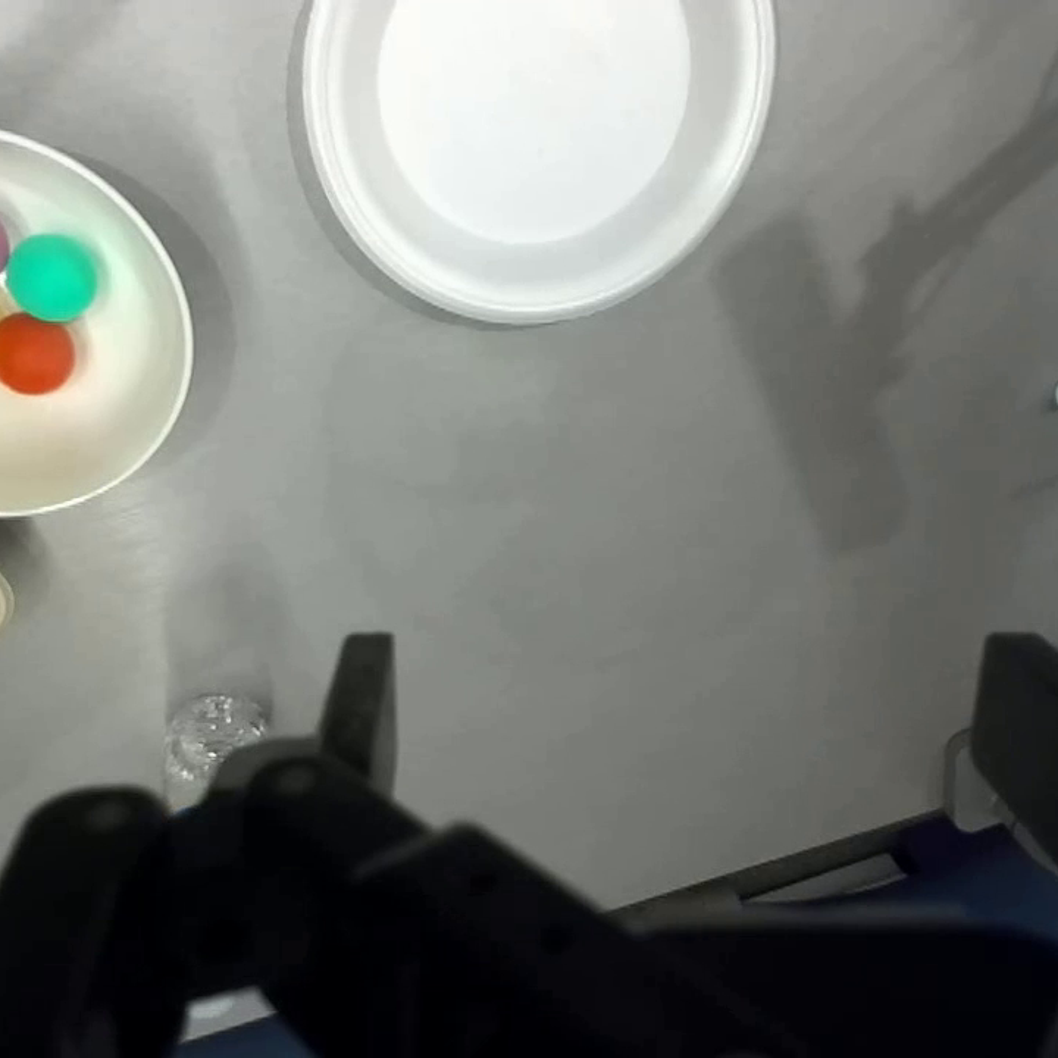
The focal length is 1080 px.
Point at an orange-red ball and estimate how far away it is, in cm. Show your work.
Pixel: (30, 353)
Edge pixels: (20, 392), (41, 320)
Size in pixels = √((41 - 20)² + (392 - 320)²) = 75 px
Physical size ≈ 3.5 cm
Distance from the camera = focal length · physical size / size in pixels = 1080 · 3.5 / 75 = 50.4 cm
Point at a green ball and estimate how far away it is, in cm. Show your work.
Pixel: (52, 278)
Edge pixels: (38, 318), (69, 236)
Size in pixels = √((69 - 38)² + (318 - 236)²) = 88 px
Physical size ≈ 3.9 cm
Distance from the camera = focal length · physical size / size in pixels = 1080 · 3.9 / 88 = 47.9 cm
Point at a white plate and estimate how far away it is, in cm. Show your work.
Pixel: (542, 118)
Edge pixels: (310, 163), (751, 163)
Size in pixels = 751 - 310 = 441 px
Physical size ≈ 21.7 cm
Distance from the camera = focal length · physical size / size in pixels = 1080 · 21.7 / 441 = 53.1 cm
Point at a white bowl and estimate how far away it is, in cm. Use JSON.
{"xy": [115, 425], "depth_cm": 52.2}
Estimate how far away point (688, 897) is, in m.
0.850
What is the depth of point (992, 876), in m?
0.837
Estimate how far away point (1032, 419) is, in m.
0.678
